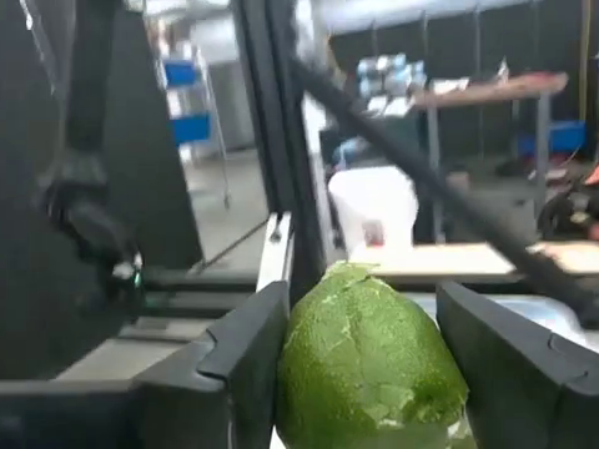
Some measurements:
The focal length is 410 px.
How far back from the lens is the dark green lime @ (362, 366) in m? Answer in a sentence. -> The z-distance from the camera to the dark green lime @ (362, 366) is 0.07 m.
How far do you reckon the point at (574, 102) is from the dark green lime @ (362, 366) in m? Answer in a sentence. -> The distance of the point at (574, 102) from the dark green lime @ (362, 366) is about 3.65 m.
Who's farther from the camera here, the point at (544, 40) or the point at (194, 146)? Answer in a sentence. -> Between the point at (544, 40) and the point at (194, 146), the more distant from the lens is the point at (194, 146).
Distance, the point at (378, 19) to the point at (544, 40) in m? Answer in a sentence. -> A straight line from the point at (378, 19) to the point at (544, 40) would be 1.28 m long.
